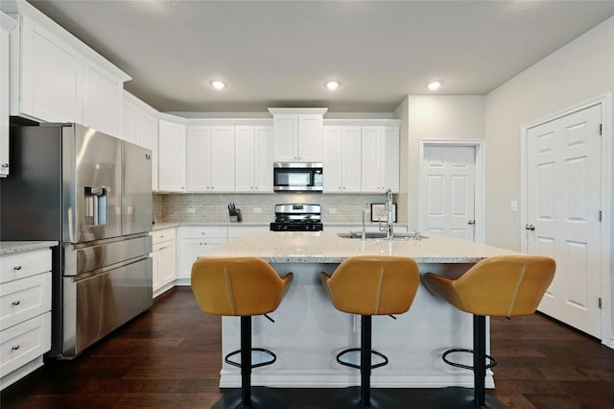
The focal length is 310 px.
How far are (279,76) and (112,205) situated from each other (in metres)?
2.22

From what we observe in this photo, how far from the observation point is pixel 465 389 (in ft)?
6.07

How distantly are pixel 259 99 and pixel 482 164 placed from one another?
319cm

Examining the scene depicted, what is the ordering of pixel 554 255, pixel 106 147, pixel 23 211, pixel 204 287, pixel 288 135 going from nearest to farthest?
pixel 204 287, pixel 23 211, pixel 106 147, pixel 554 255, pixel 288 135

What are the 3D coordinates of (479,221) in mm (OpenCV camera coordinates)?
(2354, 229, 4258)

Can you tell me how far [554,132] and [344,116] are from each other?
2.77 meters

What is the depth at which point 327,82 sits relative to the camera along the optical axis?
12.3 feet

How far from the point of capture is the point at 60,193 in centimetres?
222

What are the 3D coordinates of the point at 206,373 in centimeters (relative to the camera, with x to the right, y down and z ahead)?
(-67, 113, 208)

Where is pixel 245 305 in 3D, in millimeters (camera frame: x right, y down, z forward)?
(-287, 469, 1443)

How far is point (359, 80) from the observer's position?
3713 millimetres

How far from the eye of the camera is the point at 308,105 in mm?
4648

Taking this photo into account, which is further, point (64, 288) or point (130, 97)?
point (130, 97)

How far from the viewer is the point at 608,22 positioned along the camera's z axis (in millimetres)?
2502

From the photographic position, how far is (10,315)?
1.88 m

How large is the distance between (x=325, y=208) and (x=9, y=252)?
3738 mm

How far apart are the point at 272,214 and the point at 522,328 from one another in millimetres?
3421

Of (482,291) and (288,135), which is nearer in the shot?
(482,291)

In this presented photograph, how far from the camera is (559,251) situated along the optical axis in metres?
3.01

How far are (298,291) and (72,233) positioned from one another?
1.69m

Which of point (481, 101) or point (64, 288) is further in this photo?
point (481, 101)

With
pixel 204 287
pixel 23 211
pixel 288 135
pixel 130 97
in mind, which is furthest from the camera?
pixel 288 135

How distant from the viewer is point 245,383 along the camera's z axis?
1651 millimetres
